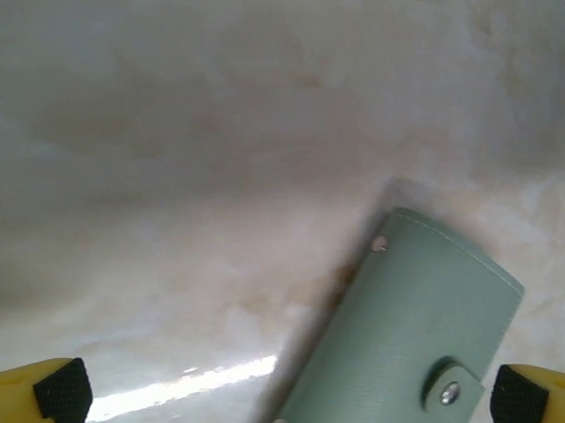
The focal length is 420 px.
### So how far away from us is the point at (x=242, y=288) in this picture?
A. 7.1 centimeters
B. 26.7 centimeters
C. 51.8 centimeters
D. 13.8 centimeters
D. 13.8 centimeters

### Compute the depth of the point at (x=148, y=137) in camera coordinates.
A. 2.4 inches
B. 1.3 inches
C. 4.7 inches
C. 4.7 inches

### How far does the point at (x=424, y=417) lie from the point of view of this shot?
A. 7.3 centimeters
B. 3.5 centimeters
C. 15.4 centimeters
C. 15.4 centimeters

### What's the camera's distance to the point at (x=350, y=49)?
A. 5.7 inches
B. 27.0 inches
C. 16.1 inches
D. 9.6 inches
A. 5.7 inches

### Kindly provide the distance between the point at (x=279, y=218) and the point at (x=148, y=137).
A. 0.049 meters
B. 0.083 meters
A. 0.049 meters

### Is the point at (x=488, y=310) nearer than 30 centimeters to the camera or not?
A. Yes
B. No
A. Yes

